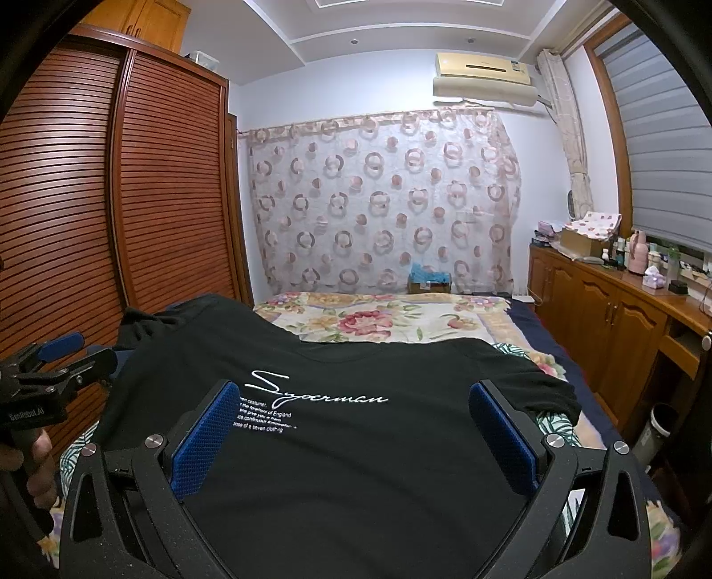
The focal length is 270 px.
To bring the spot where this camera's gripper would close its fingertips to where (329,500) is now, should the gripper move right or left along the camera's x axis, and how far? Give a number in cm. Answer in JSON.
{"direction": "left", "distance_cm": 2.5}

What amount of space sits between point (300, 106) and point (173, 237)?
169.0 centimetres

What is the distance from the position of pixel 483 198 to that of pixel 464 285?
709 mm

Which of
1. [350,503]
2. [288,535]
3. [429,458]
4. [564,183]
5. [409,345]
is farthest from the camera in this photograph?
[564,183]

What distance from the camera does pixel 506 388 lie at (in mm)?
311

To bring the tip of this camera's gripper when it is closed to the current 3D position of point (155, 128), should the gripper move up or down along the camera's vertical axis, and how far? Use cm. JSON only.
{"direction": "up", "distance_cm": 76.1}

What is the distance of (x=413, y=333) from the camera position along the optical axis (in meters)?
1.12

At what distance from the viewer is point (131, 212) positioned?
2.349 ft

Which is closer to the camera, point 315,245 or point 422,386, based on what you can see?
point 422,386

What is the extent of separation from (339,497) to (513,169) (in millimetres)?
2319

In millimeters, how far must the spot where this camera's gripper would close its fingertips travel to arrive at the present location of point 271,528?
178

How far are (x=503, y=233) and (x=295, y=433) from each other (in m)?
2.13

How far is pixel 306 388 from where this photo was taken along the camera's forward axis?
0.38 m

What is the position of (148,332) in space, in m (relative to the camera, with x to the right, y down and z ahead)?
(-0.345, 0.047, 0.366)

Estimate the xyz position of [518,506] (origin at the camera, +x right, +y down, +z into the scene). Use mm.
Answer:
(149, 184, 167)

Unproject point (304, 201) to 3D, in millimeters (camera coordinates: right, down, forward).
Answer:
(-414, -842, 2133)

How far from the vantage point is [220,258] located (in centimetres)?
128.3

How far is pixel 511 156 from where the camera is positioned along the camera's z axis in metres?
1.68

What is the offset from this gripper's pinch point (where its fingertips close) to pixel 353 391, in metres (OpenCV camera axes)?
(-0.003, 0.084, 0.241)

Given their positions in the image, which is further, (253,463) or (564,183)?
(564,183)

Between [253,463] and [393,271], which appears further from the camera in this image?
[393,271]

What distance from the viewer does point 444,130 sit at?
5.715ft

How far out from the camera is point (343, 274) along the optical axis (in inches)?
90.40

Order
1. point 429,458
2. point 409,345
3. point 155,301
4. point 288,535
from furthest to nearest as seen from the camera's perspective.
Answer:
point 155,301 > point 409,345 > point 429,458 > point 288,535

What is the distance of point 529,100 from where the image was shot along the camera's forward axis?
139.1cm

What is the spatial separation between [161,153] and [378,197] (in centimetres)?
159.4

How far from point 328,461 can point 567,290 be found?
180.9cm
